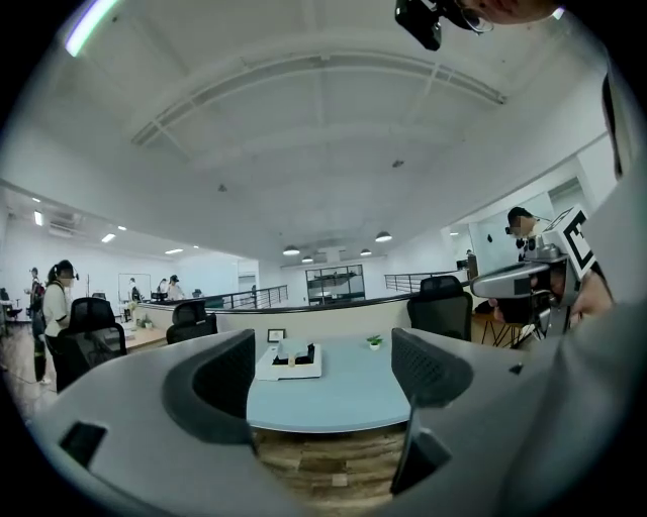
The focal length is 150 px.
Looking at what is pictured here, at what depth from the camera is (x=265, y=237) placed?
562.3cm

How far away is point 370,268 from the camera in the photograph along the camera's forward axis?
25.668 feet

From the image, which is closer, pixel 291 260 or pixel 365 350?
pixel 365 350

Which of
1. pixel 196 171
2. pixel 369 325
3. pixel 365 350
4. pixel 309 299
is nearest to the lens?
pixel 365 350

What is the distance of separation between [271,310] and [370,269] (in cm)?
714.0

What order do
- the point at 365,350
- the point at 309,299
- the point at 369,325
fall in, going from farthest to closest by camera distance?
1. the point at 309,299
2. the point at 369,325
3. the point at 365,350

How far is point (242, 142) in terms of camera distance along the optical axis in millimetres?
2069

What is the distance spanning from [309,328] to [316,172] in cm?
315.6

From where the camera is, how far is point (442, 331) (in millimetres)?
910

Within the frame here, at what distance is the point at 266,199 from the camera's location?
386.4 cm

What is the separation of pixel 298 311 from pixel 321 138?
2800mm

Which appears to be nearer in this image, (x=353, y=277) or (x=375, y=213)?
(x=375, y=213)

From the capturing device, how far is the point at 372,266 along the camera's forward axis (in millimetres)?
7836

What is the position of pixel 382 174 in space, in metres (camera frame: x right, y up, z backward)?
(1.355, 2.005, -3.296)

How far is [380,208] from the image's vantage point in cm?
486.0

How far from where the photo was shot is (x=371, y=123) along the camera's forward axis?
2034mm

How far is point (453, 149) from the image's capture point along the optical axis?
7.675 feet

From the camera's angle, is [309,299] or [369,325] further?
[309,299]

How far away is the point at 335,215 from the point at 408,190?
2.501 m

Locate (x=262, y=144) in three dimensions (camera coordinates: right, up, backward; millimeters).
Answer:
(-1134, 1991, -2227)

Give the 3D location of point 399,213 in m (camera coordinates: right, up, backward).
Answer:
(2.758, 1.639, -5.303)

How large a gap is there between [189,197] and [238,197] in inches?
52.67

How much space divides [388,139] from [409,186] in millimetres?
1816
